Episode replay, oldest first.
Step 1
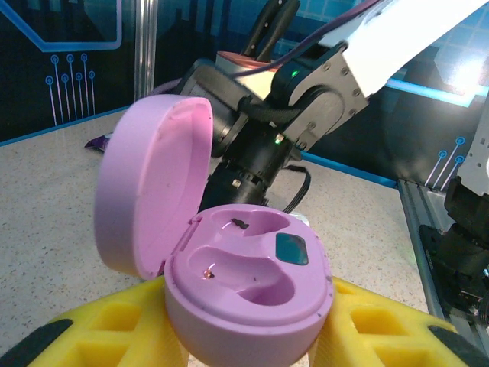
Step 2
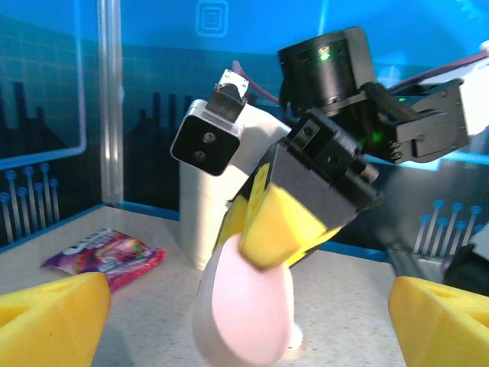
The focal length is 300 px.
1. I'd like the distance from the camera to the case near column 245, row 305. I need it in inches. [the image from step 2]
Roughly 4.7 inches
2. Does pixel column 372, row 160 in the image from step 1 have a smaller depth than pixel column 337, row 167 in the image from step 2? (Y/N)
N
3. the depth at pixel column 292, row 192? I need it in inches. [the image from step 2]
Roughly 5.7 inches
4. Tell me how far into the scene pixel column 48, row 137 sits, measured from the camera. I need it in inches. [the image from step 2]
Roughly 24.6 inches
